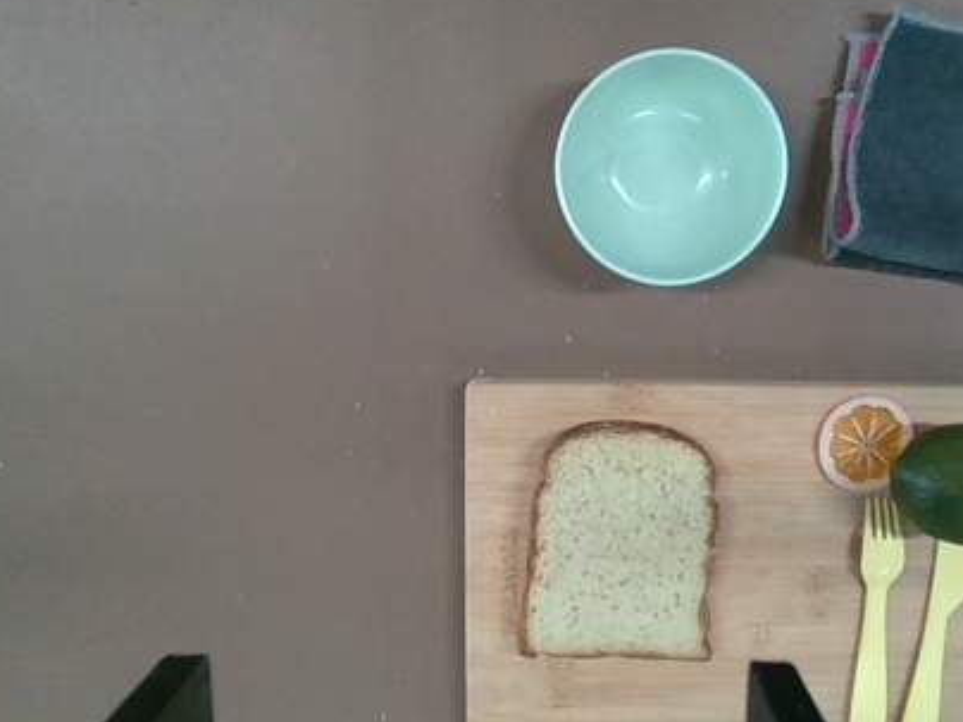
Horizontal direction for moving the bread to the tan board at column 785, row 596? (left/right)
Answer:
Right
Could you check if the orange slice is to the left or right of the bread in this image?
Answer:
Right
To put the orange slice at the tan board at column 785, row 596, which way in the frame must it move? Answer with up or down.
Answer:
Down
Does the bread measure over 6 inches across? (Y/N)
Answer:
N
